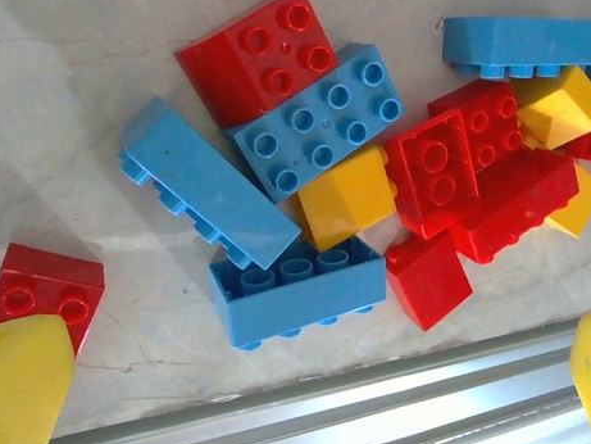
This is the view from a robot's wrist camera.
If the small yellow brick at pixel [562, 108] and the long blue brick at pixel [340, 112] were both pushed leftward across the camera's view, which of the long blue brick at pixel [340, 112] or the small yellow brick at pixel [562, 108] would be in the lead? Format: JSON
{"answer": "the long blue brick"}

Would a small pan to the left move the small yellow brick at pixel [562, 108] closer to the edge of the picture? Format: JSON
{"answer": "yes"}

